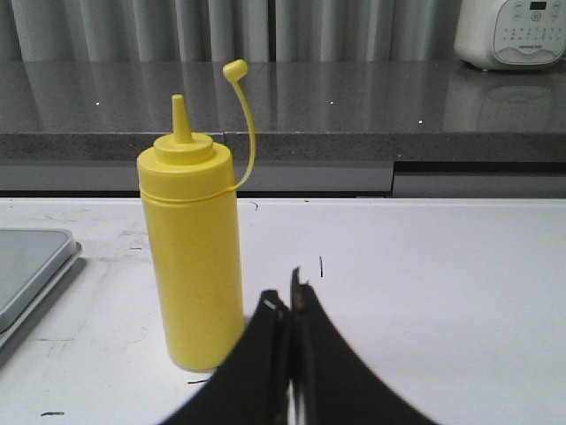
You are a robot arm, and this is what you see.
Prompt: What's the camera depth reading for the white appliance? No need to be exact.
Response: 85 cm

